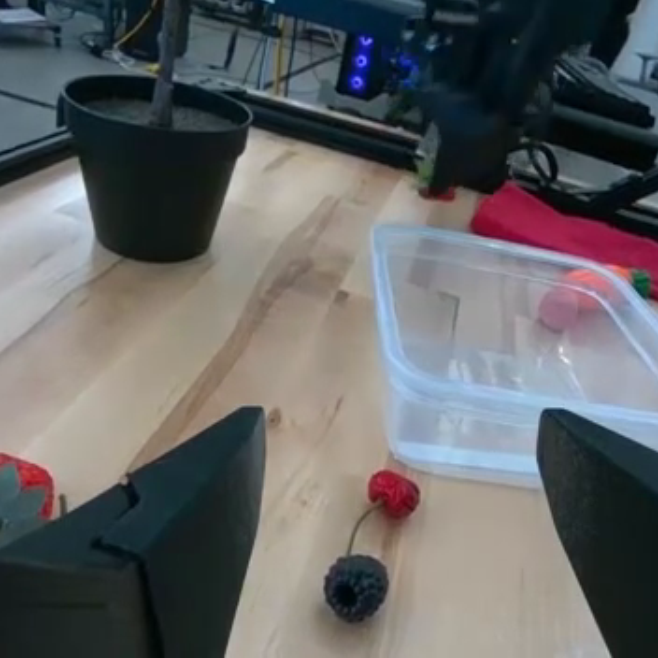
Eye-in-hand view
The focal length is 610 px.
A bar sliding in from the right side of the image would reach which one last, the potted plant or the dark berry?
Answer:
The potted plant
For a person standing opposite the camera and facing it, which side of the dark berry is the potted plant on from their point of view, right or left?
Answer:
Right
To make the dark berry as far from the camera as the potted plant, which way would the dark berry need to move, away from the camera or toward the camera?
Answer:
Away from the camera
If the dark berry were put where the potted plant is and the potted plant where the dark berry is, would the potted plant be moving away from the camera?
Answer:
No
